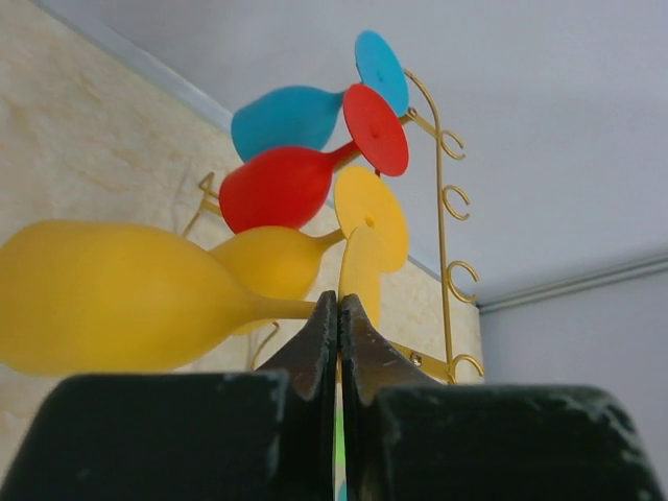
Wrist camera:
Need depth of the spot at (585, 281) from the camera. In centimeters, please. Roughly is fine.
95
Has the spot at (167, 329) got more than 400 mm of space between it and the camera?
No
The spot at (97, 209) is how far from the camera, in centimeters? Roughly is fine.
47
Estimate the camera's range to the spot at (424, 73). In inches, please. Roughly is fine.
22
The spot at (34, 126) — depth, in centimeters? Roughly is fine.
45
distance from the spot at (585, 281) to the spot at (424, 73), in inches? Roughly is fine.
27
